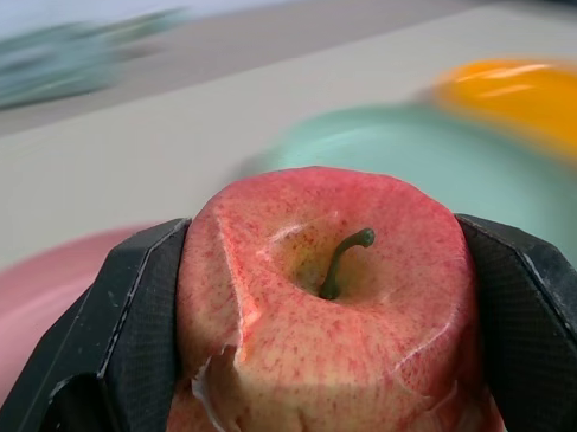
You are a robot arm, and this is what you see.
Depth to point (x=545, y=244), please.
It's 7.5 cm away.
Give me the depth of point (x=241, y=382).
The depth is 6.7 cm.
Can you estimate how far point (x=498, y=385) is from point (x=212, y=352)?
Looks like 4.6 cm.
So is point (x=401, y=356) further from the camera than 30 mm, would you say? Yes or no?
Yes.
